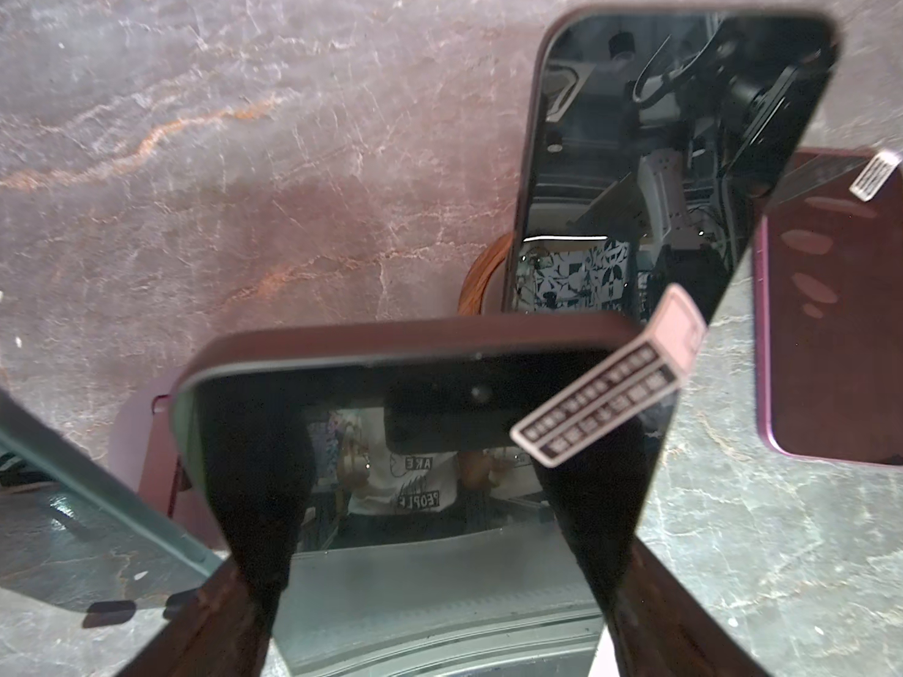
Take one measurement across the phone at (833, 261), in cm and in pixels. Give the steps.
Real size: about 14.7 cm
Opposite edges: (831, 150), (839, 459)
Apparent size = sqrt((839 - 831)^2 + (459 - 150)^2) = 309 px
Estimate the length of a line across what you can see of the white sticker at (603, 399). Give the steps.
Real size: about 3.0 cm
Opposite edges: (537, 460), (700, 313)
Apparent size = sqrt((700 - 537)^2 + (460 - 313)^2) = 219 px
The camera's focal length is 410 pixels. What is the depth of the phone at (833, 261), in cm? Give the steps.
Distance = focal length * real size / apparent size = 410 * 14.7 / 309 = 19.5 cm
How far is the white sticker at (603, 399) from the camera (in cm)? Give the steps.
Distance = focal length * real size / apparent size = 410 * 3.0 / 219 = 5.6 cm
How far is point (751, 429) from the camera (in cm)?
20.6
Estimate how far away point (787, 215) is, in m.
0.21
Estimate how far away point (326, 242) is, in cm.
23.1
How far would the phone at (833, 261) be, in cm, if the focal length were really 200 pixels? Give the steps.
Distance = focal length * real size / apparent size = 200 * 14.7 / 309 = 9.5 cm
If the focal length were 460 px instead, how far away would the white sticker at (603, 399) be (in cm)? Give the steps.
Distance = focal length * real size / apparent size = 460 * 3.0 / 219 = 6.3 cm
